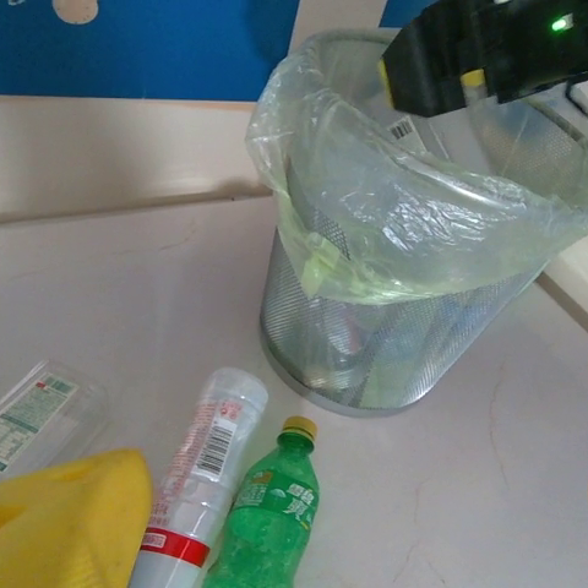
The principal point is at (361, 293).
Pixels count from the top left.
[request] Quick one: the green bottle relative to the gripper fingertips, in centimetres, axes x right, y down, z forward?
[reply] (-6.5, 11.5, 23.9)
